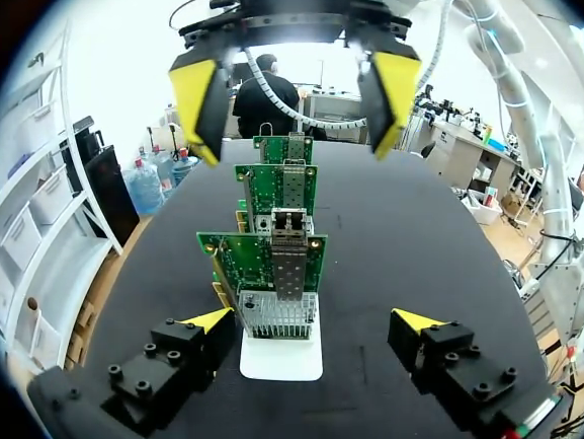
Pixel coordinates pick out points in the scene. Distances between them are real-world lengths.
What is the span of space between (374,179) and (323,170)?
123 mm

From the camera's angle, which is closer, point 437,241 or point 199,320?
point 199,320

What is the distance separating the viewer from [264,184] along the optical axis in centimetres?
16.8

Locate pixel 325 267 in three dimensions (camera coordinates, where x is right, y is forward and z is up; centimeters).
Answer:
(4.3, 27.0, -6.2)

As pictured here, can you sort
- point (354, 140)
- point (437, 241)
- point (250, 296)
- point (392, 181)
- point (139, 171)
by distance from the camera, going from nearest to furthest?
point (250, 296)
point (437, 241)
point (392, 181)
point (139, 171)
point (354, 140)

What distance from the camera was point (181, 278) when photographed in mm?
250

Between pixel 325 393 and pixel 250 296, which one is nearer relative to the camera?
pixel 250 296

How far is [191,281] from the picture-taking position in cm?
24.7

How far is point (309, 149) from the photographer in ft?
0.734

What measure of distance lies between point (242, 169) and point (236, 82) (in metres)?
2.805

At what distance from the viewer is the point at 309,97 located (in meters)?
2.234

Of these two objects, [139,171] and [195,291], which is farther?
[139,171]

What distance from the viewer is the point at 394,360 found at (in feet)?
0.549

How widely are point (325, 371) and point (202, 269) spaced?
0.197m

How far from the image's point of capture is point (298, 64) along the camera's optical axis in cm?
229.2

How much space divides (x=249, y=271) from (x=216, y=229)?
0.760ft

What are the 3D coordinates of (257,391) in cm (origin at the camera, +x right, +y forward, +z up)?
(-3.7, 14.9, -15.9)

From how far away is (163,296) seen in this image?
225mm

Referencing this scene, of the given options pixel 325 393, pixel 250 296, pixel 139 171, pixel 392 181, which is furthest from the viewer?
pixel 139 171

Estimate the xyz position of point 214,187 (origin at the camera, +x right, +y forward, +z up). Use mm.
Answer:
(-166, 430, 70)

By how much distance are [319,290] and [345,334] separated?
2.48 inches

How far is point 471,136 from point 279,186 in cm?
250.6

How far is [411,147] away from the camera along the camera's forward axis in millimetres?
2063
